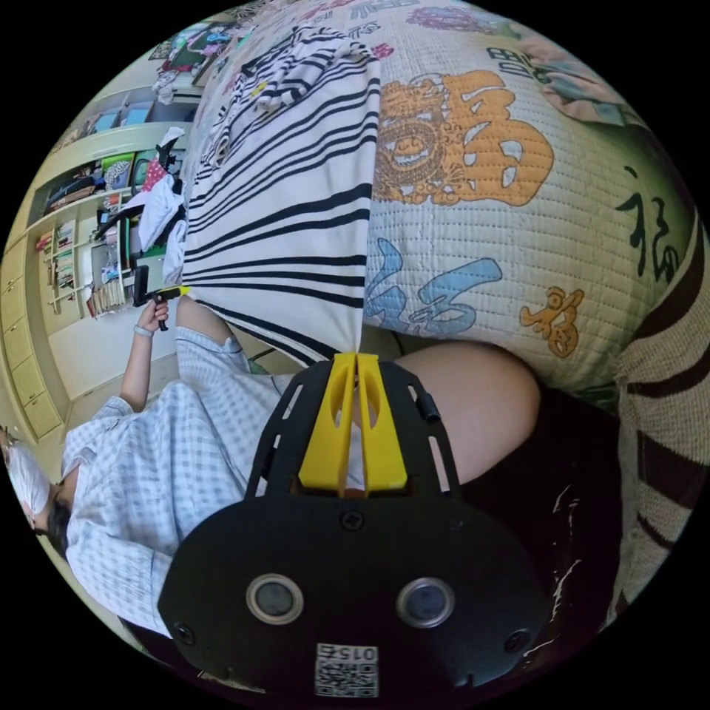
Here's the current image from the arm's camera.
The camera sees the point at (188, 356) at a depth of 0.361 metres.
Seen from the camera, of the point at (370, 373) and the point at (236, 415) the further one is the point at (236, 415).
The point at (478, 303) and the point at (188, 356) sit about 0.499 metres from each other.
From where the picture was taken, the point at (378, 180) is about 0.134 metres away.
In camera coordinates, the point at (492, 273) has a depth of 0.113 metres.
Measured point to point, the point at (370, 373) and the point at (378, 180) are 0.159 metres apart.
Looking through the camera, the point at (478, 303) is about 0.126 metres away.
Seen from the camera, the point at (456, 282) lies at a depth of 0.130 metres.
